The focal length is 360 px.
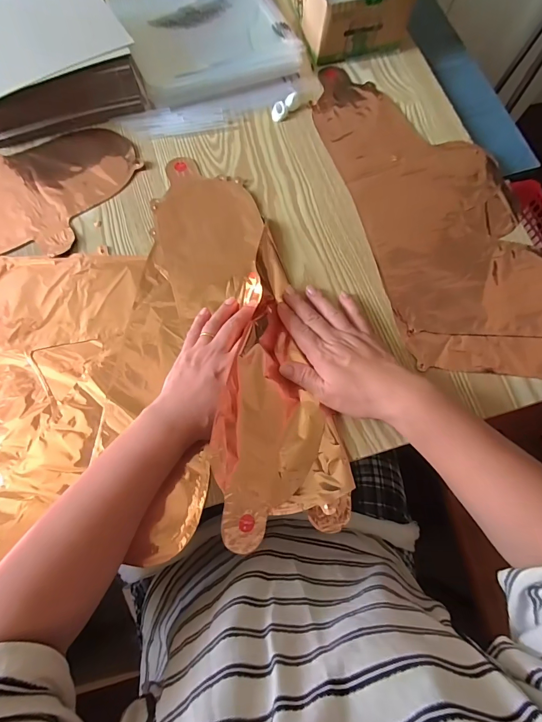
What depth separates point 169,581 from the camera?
46.0cm

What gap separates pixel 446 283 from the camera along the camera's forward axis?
0.431 metres

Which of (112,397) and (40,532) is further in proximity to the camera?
(112,397)

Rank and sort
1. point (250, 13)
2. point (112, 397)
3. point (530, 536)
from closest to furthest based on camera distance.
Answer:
point (530, 536) → point (112, 397) → point (250, 13)

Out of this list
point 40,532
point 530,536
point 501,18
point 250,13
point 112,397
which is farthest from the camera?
point 501,18

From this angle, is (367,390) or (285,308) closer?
(367,390)

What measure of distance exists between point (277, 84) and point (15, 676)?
0.665 m

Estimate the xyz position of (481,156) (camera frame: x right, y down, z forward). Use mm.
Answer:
(265, -259, 483)

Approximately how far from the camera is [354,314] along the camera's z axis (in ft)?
1.304

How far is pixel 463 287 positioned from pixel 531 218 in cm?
60.7

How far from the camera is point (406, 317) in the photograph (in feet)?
1.371

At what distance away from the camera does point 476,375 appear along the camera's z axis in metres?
0.402

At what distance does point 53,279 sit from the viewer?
1.321 ft

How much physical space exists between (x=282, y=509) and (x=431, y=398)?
166 millimetres

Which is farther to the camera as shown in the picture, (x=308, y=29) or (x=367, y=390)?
(x=308, y=29)

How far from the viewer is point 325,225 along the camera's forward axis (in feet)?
1.468

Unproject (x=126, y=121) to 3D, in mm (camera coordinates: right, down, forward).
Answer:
(-195, -320, 479)

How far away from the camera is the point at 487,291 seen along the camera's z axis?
43.4 cm

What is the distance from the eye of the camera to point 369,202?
0.458 meters

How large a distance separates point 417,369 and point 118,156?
1.475 ft

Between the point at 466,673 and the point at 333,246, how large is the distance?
395 mm

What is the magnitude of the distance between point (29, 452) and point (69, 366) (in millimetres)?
95

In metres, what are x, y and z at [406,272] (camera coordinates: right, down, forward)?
(0.156, -0.102, 0.435)
